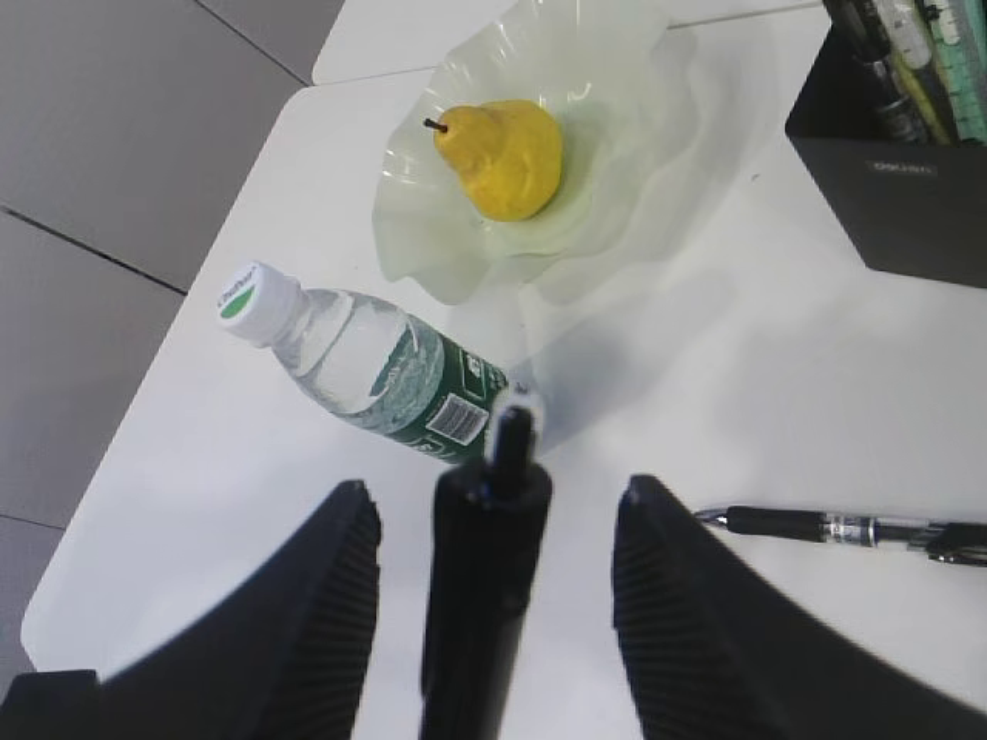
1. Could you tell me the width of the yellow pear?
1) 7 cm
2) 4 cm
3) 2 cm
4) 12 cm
1
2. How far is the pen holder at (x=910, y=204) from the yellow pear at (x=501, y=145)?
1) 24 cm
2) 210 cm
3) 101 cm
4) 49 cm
1
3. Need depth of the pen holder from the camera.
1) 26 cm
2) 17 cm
1
